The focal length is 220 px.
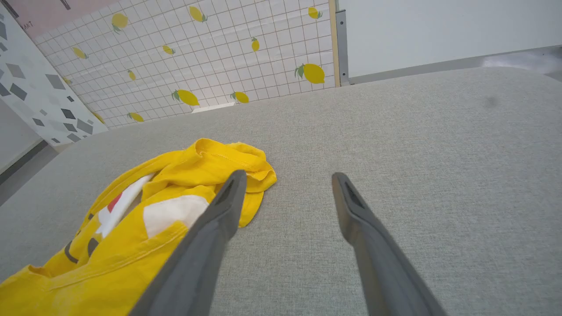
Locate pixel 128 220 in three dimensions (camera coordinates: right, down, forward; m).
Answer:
(-0.135, 0.056, 0.188)

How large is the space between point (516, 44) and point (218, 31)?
124.0cm

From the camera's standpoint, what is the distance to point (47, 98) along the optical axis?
105.6 centimetres

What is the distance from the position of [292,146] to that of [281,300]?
0.18 m

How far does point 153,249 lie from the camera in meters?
0.17

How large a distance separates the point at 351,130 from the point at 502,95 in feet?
0.72

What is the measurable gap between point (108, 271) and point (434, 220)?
26.8cm

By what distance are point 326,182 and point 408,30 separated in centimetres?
97.7

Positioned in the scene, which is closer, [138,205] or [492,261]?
[492,261]

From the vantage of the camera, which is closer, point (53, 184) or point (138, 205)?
point (138, 205)

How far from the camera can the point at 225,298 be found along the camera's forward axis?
0.18 metres

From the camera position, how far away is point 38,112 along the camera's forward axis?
1126 millimetres

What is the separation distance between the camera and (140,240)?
0.18 metres

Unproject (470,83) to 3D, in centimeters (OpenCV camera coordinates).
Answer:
(29.4, -11.4, 32.6)

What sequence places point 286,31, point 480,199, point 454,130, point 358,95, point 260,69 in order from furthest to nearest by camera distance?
point 260,69
point 286,31
point 358,95
point 454,130
point 480,199

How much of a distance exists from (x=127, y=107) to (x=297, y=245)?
47.76 inches

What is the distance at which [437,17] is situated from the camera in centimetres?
83.8

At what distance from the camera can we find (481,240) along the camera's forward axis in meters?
0.16

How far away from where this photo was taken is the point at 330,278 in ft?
0.56

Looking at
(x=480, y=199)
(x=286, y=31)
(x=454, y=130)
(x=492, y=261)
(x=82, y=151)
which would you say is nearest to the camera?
(x=492, y=261)

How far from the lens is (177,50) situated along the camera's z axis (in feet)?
2.80

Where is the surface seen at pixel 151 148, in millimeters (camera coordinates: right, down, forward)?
(-231, -16, 383)

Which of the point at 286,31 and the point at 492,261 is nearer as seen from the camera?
the point at 492,261
